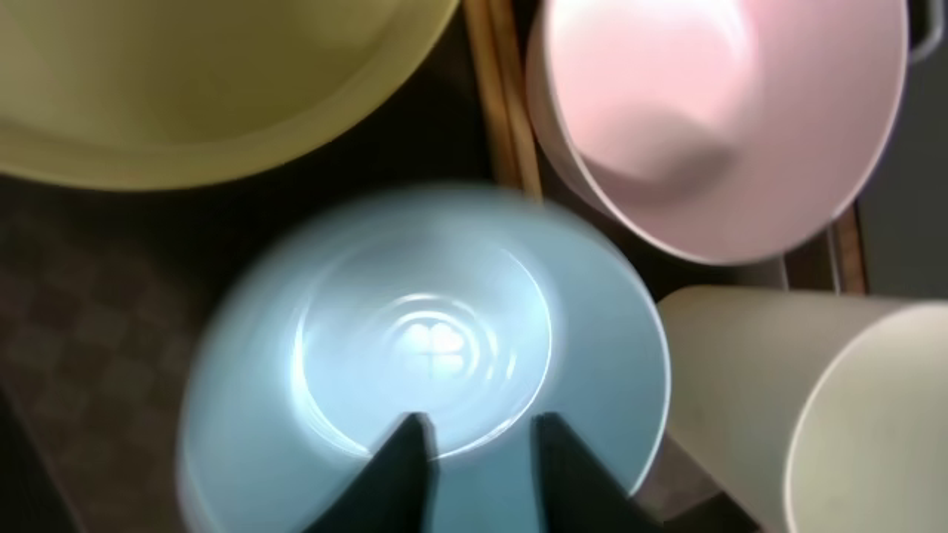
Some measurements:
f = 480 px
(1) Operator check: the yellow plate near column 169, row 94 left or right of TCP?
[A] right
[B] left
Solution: B
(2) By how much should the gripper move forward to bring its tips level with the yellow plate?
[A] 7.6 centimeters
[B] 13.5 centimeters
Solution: A
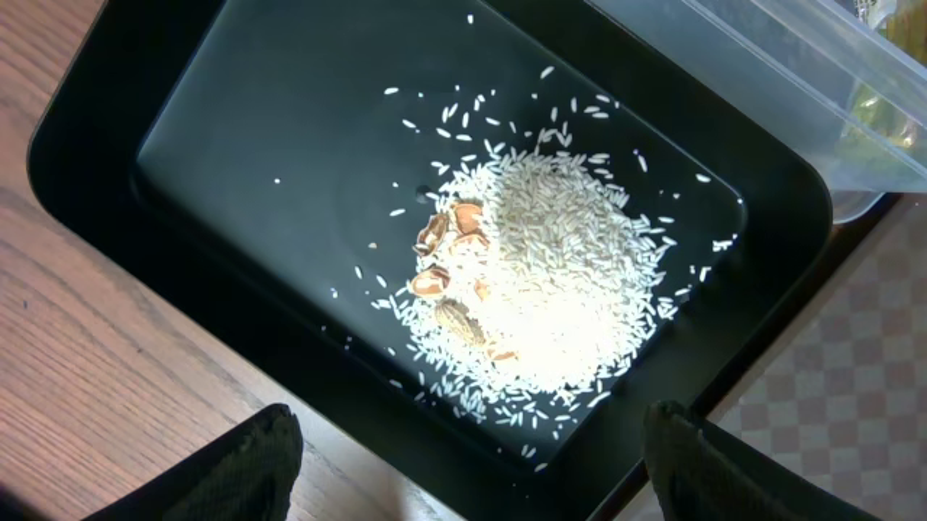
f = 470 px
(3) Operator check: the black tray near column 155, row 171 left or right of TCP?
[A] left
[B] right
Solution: A
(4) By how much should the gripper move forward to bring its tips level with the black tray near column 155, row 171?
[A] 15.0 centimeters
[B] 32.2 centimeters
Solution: A
